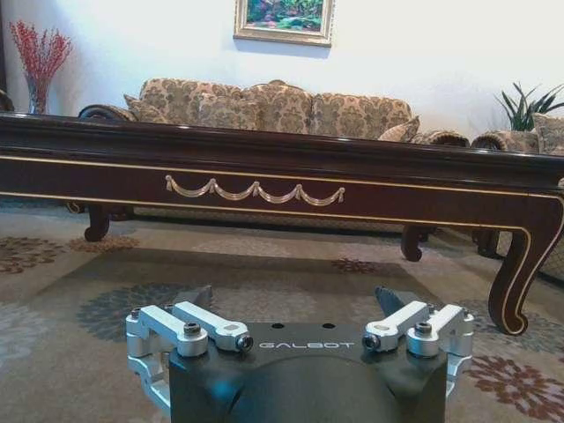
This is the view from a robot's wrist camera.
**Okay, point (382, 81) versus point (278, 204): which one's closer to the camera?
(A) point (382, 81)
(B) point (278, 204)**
B

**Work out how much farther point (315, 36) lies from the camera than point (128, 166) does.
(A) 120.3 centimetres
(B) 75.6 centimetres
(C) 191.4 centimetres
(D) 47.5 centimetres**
C

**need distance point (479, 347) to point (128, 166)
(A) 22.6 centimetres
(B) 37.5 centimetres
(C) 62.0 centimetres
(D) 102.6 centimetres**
D

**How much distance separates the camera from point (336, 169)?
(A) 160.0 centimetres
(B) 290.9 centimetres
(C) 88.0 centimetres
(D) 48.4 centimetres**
C

